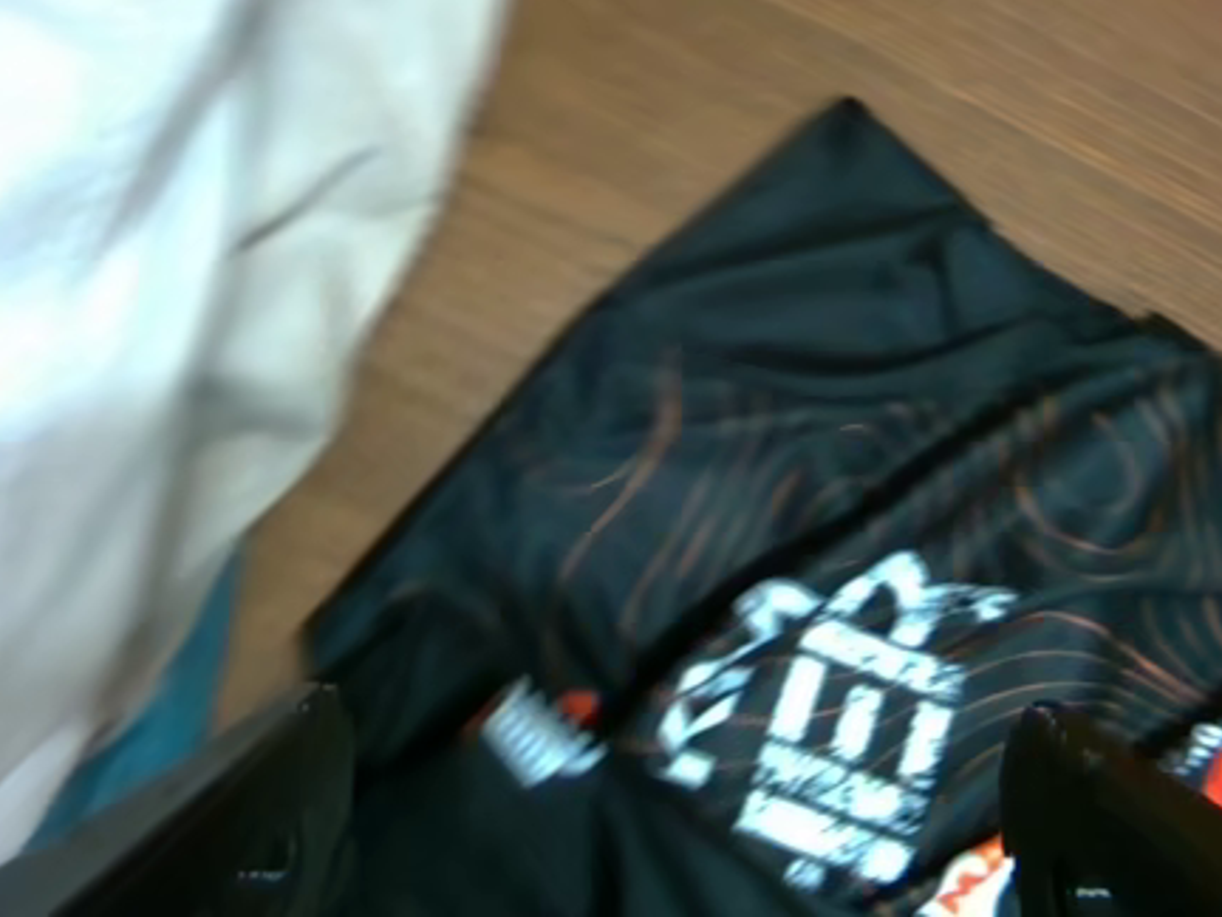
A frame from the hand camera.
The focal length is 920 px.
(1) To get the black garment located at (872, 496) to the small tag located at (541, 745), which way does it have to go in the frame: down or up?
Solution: down
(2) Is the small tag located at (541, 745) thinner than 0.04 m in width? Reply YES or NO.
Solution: YES
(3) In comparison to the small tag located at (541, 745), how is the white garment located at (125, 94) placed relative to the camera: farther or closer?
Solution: closer
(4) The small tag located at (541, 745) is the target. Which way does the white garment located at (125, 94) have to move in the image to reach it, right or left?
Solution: right
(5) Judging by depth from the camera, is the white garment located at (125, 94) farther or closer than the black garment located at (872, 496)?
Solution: closer
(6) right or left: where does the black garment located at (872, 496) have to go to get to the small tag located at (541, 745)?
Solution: left
